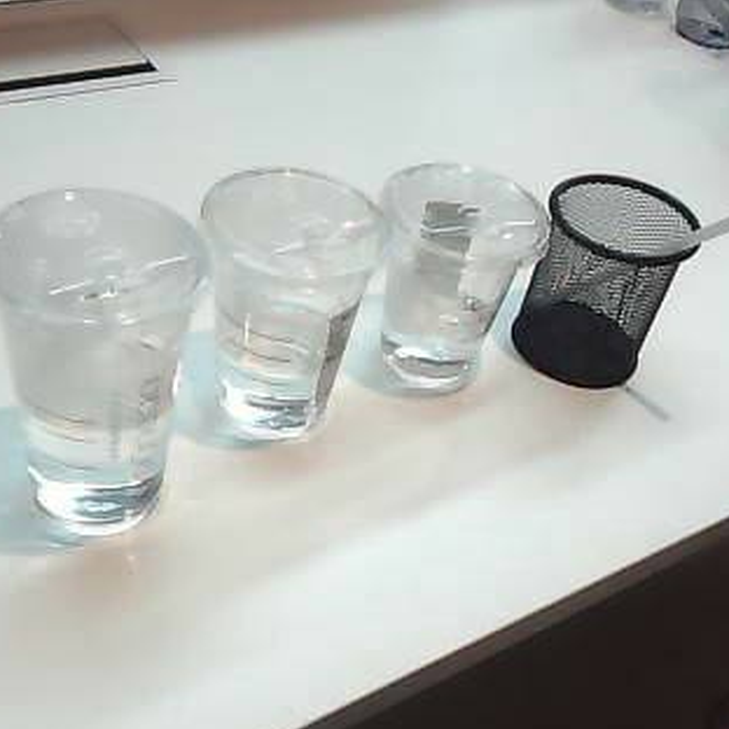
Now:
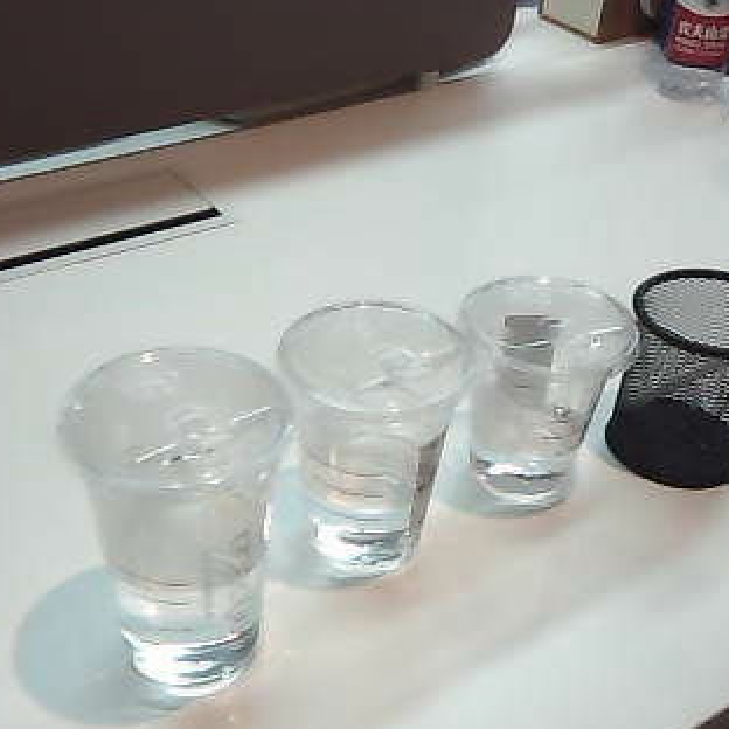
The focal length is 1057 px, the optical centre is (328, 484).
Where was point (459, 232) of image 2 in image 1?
[394, 118]
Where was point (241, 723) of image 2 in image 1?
[139, 563]
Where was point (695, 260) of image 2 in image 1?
[613, 167]
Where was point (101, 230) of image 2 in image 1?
[31, 72]
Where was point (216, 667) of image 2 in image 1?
[118, 509]
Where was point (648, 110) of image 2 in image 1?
[592, 17]
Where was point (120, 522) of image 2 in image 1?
[32, 354]
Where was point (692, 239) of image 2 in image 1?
[616, 150]
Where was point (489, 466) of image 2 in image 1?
[397, 347]
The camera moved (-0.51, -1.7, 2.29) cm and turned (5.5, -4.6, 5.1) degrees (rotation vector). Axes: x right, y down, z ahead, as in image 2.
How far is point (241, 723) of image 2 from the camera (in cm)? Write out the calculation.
In image 1: (139, 563)
Lens distortion: small
With the camera's turn undone = (139, 563) rotated by (-5.5, 4.6, -5.1) degrees = (236, 677)
Disparity in y = 677 − 723 = -46 px
Pixels from centre = 677 − 484 = 193 px
Depth = (focal length × move down − pixels from centre × move ahead) / disparity = (1057 × (-1.7) − 193 × 2.29) / (-46) = (-1796.9 − 441.97) / (-46) = -2238.87 / (-46) = 48.7 cm
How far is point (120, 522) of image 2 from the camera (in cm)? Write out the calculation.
In image 1: (32, 354)
Lens distortion: small
With the camera's turn undone = (32, 354) rotated by (-5.5, 4.6, -5.1) degrees = (118, 480)
Disparity in y = 480 − 522 = -42 px
Pixels from centre = 480 − 484 = -4 px
Depth = (focal length × move down − pixels from centre × move ahead) / disparity = (1057 × (-1.7) − (-4) × 2.29) / (-42) = (-1796.9 − (-9.16)) / (-42) = -1787.74 / (-42) = 42.6 cm
